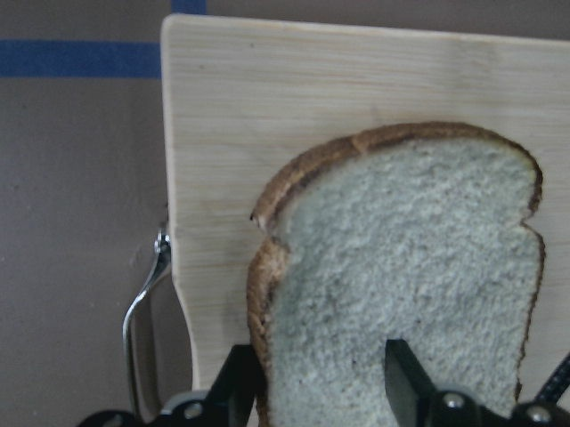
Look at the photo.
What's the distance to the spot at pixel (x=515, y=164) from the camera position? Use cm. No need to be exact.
Around 13 cm.
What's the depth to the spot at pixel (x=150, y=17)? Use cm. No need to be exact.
About 12 cm from the camera.
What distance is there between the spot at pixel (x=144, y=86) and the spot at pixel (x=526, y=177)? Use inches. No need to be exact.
That's roughly 5 in.
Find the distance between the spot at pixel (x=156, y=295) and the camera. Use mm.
It's about 149 mm away.
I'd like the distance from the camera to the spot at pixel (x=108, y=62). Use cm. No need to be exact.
12 cm, roughly.
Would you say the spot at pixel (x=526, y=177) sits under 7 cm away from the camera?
No
